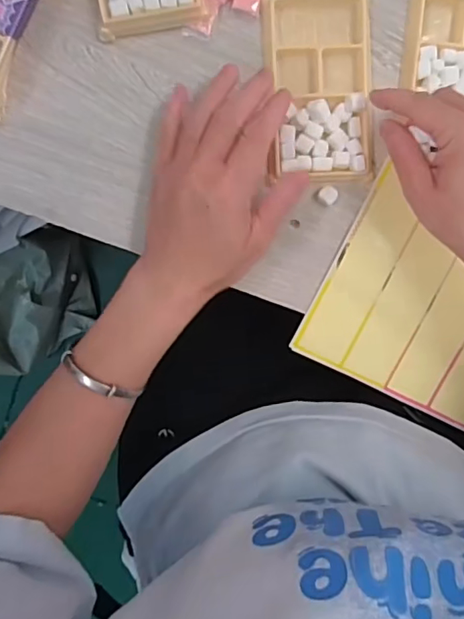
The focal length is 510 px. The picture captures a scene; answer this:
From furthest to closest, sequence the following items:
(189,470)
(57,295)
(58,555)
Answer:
(57,295), (189,470), (58,555)

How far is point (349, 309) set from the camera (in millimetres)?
392

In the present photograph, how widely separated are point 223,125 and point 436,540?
262mm

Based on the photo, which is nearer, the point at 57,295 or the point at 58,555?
the point at 58,555

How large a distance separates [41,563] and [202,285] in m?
0.183

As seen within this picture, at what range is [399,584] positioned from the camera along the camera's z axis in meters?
0.250

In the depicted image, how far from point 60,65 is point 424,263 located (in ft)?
1.006

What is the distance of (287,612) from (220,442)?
0.627 ft

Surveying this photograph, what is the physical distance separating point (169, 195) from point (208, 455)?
0.689 feet

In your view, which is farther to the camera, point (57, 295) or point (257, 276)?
point (57, 295)

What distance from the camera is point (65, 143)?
0.373 m

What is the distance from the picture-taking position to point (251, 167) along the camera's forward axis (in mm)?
314

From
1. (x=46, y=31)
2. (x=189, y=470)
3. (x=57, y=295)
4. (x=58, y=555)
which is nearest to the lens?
(x=58, y=555)

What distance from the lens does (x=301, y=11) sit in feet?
1.147

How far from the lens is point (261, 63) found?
1.182ft

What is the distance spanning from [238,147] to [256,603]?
0.797ft

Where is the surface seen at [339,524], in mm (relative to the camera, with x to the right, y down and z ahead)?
(59, 115, 286)

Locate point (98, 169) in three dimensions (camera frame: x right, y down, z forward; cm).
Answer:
(-9.8, -10.4, 37.6)

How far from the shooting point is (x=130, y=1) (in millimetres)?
338

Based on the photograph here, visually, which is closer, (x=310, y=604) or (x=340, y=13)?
(x=310, y=604)

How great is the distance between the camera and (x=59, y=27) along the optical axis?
1.178ft

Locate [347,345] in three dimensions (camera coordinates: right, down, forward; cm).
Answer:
(9.1, 2.7, 39.8)

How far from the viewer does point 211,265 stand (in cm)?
32.4
